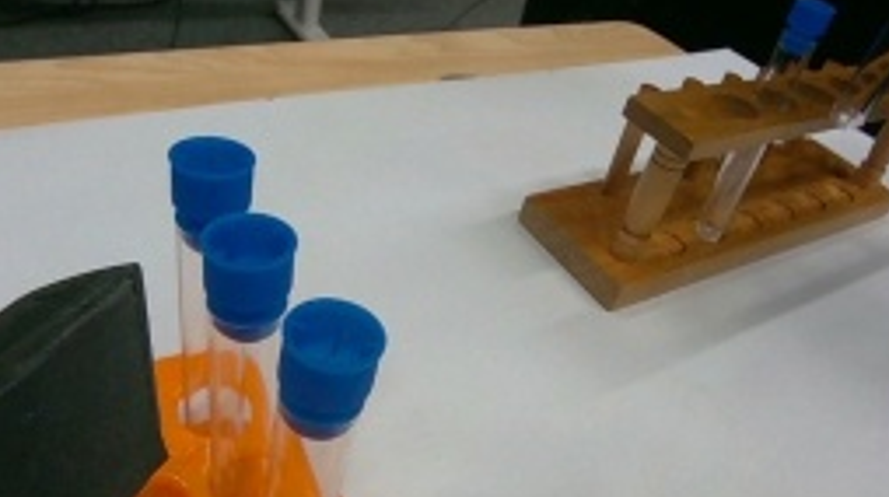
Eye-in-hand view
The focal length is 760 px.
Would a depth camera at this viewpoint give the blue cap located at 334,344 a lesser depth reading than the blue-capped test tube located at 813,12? Yes
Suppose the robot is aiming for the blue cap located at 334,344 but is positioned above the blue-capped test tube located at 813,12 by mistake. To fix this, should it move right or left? Left
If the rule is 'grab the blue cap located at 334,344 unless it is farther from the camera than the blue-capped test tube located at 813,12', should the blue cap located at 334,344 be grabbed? Yes
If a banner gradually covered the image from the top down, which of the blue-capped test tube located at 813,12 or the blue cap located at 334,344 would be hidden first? The blue-capped test tube
